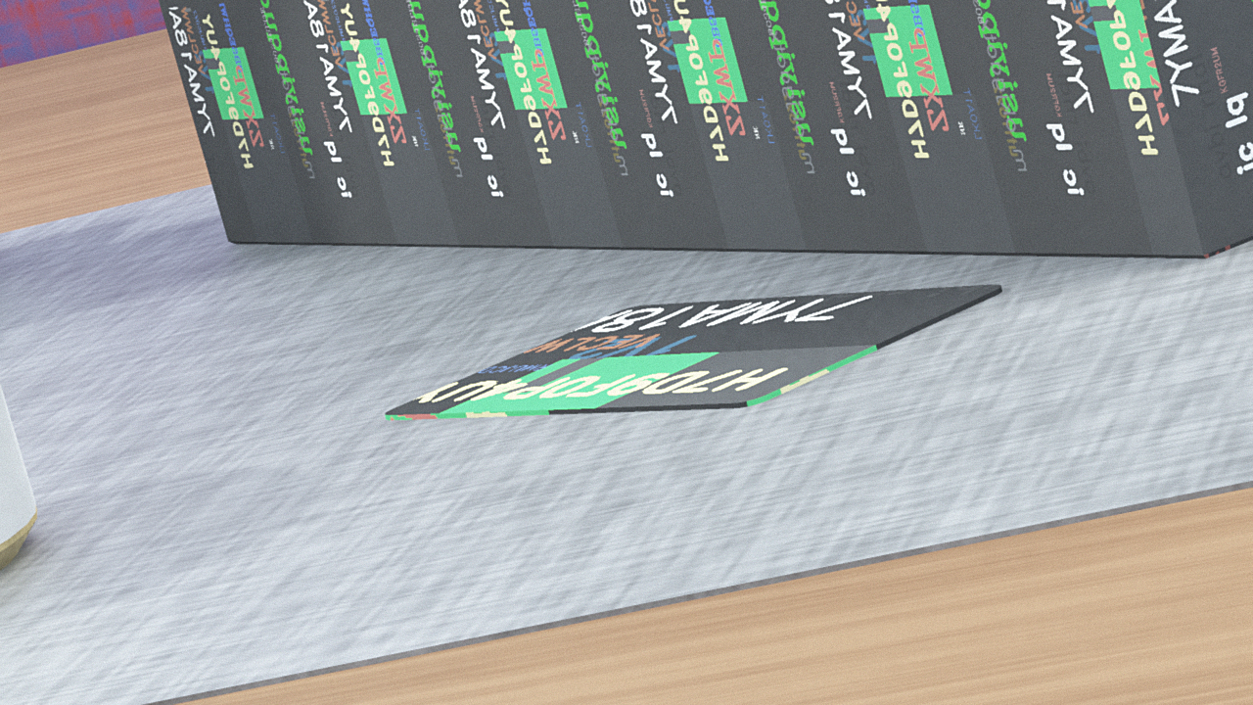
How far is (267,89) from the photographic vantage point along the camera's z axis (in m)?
0.947

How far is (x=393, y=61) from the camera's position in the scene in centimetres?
90.0

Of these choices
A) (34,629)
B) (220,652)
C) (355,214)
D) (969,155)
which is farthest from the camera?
(355,214)

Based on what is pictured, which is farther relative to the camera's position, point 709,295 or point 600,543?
point 709,295

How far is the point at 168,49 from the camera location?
1394 millimetres

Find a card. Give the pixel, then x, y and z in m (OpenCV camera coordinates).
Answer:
(694, 354), at (0.010, 0.000, 0.739)

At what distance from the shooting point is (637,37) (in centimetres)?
82.4

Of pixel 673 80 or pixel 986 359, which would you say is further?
pixel 673 80

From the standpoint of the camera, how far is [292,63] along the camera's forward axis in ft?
3.067

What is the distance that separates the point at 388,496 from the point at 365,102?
0.731ft

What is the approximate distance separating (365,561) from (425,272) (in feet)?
0.741

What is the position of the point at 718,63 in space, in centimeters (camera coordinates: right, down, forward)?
(1.5, -4.7, 80.5)

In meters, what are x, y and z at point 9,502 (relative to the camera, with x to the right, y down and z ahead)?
(-0.090, 0.022, 0.723)

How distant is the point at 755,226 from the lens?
81.2 cm

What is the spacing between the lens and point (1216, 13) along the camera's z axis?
710 mm

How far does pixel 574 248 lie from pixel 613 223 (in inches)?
0.69

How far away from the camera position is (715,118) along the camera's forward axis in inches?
31.94

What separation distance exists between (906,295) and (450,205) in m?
0.176
